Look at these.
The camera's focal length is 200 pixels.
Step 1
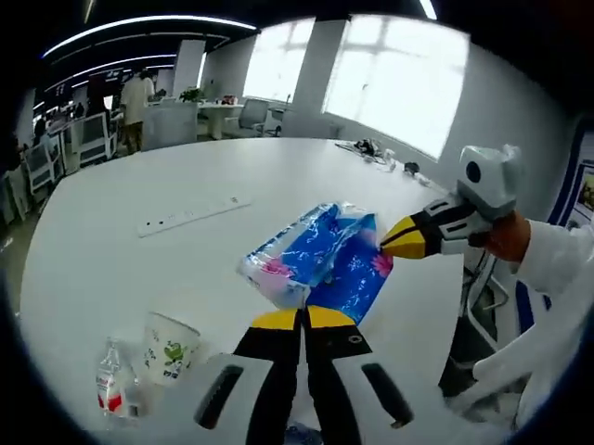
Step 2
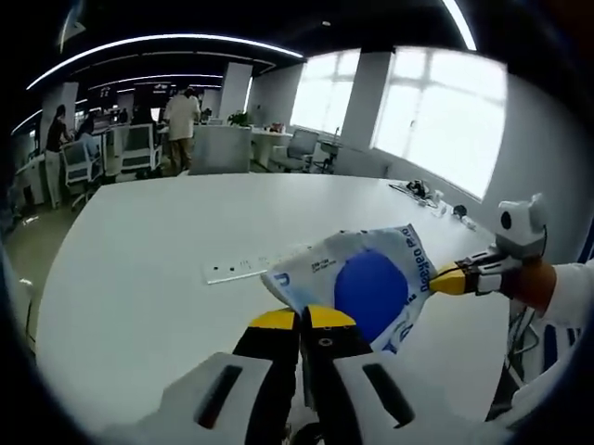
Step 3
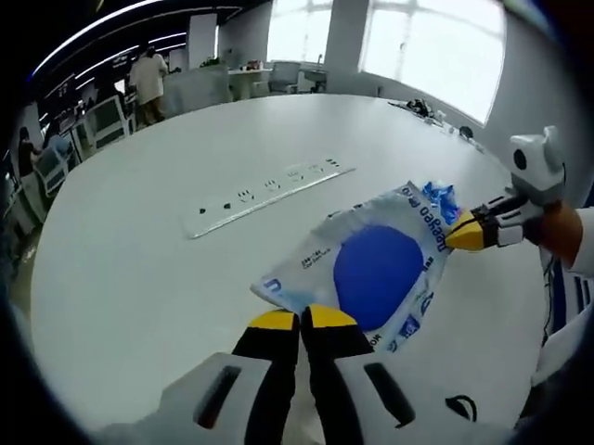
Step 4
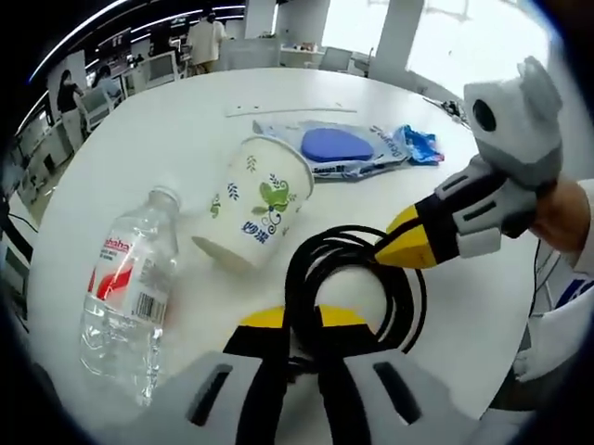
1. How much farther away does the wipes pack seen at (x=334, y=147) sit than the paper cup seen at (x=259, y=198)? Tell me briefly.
5.0 inches more distance.
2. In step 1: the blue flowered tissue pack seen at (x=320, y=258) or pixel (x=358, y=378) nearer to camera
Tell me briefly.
Pretty sure it's pixel (x=358, y=378).
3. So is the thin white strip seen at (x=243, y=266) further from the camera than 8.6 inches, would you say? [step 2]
Yes.
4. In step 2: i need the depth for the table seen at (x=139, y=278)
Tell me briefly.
It's roughly 10.2 inches from the lens.
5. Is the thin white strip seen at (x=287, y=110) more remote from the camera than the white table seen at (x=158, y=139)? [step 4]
Yes.
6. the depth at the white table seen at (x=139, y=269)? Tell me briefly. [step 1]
Its depth is about 9.6 inches.
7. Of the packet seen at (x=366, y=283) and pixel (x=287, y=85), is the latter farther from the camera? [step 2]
Yes.
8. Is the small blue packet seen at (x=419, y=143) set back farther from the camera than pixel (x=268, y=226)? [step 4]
Yes.
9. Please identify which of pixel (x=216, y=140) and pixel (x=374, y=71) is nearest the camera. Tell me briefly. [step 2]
The closer one is pixel (x=216, y=140).
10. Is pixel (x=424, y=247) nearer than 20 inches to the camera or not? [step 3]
Yes.
